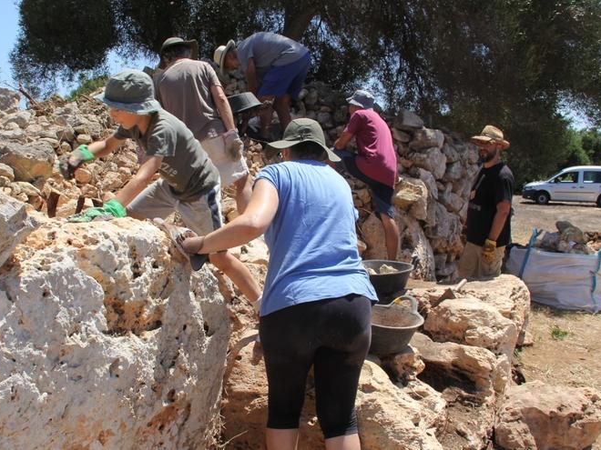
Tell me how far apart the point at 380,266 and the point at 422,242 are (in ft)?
12.9

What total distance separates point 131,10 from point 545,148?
8038mm

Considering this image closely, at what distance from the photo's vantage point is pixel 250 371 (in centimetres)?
324

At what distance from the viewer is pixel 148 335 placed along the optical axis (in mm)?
2523

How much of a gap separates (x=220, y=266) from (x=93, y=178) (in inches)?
124

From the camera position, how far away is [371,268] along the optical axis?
502 cm

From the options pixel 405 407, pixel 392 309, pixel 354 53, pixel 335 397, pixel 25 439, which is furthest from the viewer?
pixel 354 53

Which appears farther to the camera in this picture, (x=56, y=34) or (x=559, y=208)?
(x=559, y=208)

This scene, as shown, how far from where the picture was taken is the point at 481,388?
162 inches

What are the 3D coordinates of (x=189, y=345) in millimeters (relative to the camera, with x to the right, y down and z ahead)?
(-505, 552, 2766)

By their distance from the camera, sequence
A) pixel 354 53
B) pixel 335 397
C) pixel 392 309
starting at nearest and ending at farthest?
pixel 335 397 → pixel 392 309 → pixel 354 53

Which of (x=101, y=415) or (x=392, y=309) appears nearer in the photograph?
(x=101, y=415)

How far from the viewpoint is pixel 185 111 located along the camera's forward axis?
189 inches

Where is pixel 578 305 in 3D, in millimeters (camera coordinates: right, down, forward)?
(3682, 1075, 8293)

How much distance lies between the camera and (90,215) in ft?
8.31

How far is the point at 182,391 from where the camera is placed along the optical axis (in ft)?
8.80

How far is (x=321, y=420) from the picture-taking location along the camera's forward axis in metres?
2.74

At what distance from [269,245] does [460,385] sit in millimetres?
2030

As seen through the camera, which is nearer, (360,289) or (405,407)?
(360,289)

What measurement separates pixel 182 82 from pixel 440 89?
7.33 m

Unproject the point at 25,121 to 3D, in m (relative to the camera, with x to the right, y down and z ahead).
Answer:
(-2.78, -1.05, 6.05)

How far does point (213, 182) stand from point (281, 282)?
1.17m

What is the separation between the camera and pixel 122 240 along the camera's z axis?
240 cm
